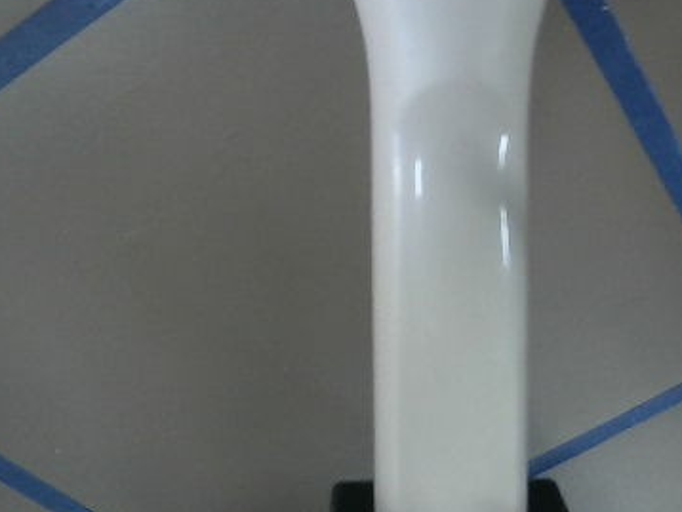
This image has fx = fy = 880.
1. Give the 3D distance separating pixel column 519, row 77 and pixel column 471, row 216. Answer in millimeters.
20 millimeters
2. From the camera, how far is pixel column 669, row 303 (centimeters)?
30.5 centimeters
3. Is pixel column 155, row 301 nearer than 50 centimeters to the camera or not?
yes
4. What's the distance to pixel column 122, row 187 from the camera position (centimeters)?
24.9 centimeters
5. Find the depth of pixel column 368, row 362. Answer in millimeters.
305 millimeters
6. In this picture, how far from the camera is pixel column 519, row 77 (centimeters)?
12.0 centimeters
